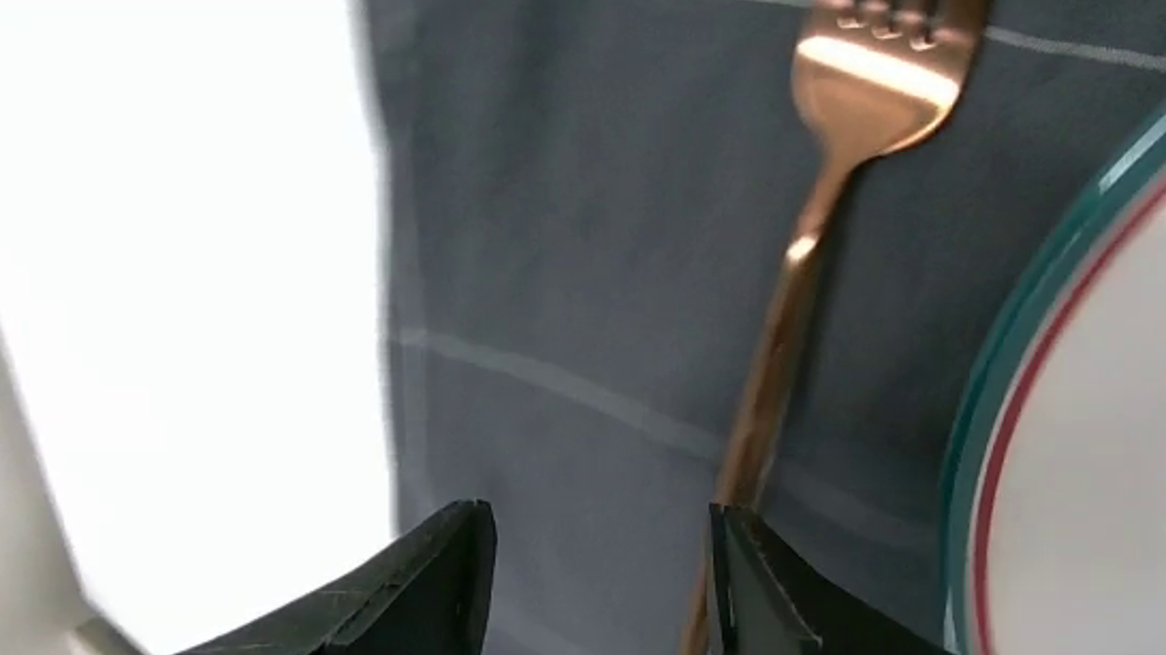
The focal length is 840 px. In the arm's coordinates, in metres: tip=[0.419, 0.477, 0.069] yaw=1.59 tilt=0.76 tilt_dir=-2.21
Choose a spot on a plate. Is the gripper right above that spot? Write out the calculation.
Plate: pixel (1120, 461)
Where the gripper would land: (717, 441)
Error right in the picture ≈ 0.073 m
Error up in the picture ≈ 0.021 m, after correcting for the viewing angle (in raw pixels, the point is below the landing spot)
Picture right, in the arm's axes = (cos(yaw), sin(yaw)) = (cos(1.59), sin(1.59)) = (-0.019, 1.000)
Picture up, in the arm's axes = (-sin(yaw), cos(yaw)) = (-1.000, -0.019)
Move = error right × picture right + error up × picture up = 0.073 × (-0.019, 1.000) + 0.021 × (-1.000, -0.019) = (-0.022, 0.073) m
Target = tip + move = (0.419, 0.477) + (-0.022, 0.073) = (0.397, 0.550) m
Length of the move = √((-0.022)² + 0.073²) = 0.076 m
Lined up (within 0.02 m)? 0.076 ≥ 0.02, so no
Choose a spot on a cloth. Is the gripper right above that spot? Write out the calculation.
Cloth: pixel (603, 154)
Where the gripper would land: (717, 441)
Error right in the picture ≈ -0.028 m
Error up in the picture ≈ 0.057 m
Picture right, in the arm's axes = (cos(yaw), sin(yaw)) = (cos(1.59), sin(1.59)) = (-0.019, 1.000)
Picture up, in the arm's axes = (-sin(yaw), cos(yaw)) = (-1.000, -0.019)
Move = error right × picture right + error up × picture up = -0.028 × (-0.019, 1.000) + 0.057 × (-1.000, -0.019) = (-0.056, -0.029) m
Target = tip + move = (0.419, 0.477) + (-0.056, -0.029) = (0.363, 0.448) m
Length of the move = √((-0.056)² + (-0.029)²) = 0.063 m
Lined up (within 0.02 m)? 0.063 ≥ 0.02, so no
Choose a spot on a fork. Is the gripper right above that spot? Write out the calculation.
Fork: pixel (889, 41)
Where the gripper would land: (717, 441)
Error right in the picture ≈ 0.030 m
Error up in the picture ≈ 0.078 m
Picture right, in the arm's axes = (cos(yaw), sin(yaw)) = (cos(1.59), sin(1.59)) = (-0.019, 1.000)
Picture up, in the arm's axes = (-sin(yaw), cos(yaw)) = (-1.000, -0.019)
Move = error right × picture right + error up × picture up = 0.030 × (-0.019, 1.000) + 0.078 × (-1.000, -0.019) = (-0.079, 0.029) m
Target = tip + move = (0.419, 0.477) + (-0.079, 0.029) = (0.340, 0.506) m
Length of the move = √((-0.079)² + 0.029²) = 0.084 m
Lined up (within 0.02 m)? 0.084 ≥ 0.02, so no
